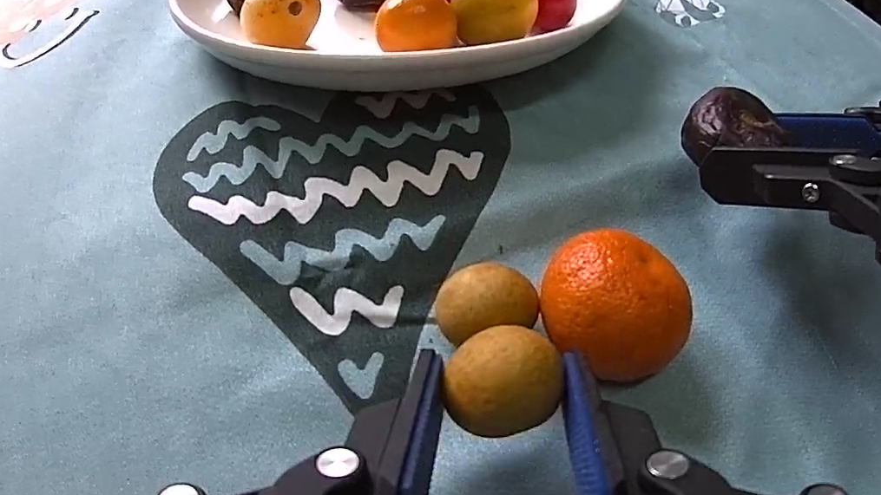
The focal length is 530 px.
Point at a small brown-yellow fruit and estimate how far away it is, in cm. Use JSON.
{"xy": [502, 383], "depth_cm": 10.9}
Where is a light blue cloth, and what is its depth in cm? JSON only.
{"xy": [58, 274], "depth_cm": 13.9}
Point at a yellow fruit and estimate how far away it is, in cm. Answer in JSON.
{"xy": [280, 11], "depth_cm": 20.9}
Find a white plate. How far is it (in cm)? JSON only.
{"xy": [343, 59], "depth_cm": 18.1}
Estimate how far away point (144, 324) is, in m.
0.138
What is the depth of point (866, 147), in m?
0.161
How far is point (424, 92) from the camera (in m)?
0.229
